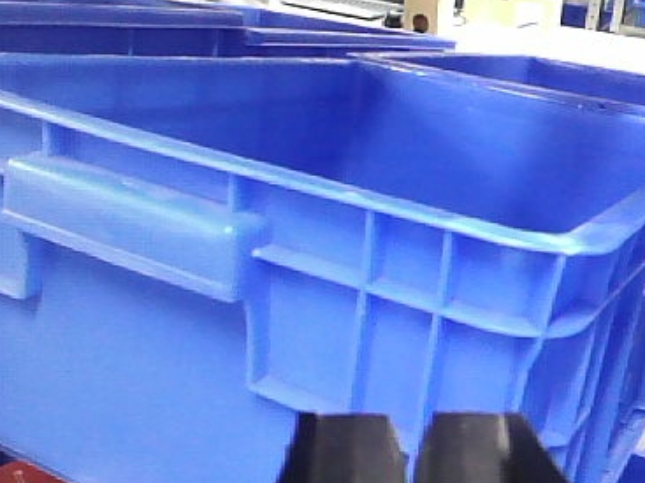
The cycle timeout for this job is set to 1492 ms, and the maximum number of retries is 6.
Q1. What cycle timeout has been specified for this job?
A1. The specified cycle timeout is 1492 ms.

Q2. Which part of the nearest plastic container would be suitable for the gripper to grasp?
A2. Its upper rim

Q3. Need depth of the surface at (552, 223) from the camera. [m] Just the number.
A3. 0.651

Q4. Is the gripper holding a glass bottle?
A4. No, it is not.

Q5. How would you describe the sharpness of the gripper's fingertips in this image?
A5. The dark fingertips at the bottom of the image appear blurred and out of focus.

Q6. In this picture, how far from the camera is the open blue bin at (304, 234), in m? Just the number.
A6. 0.283

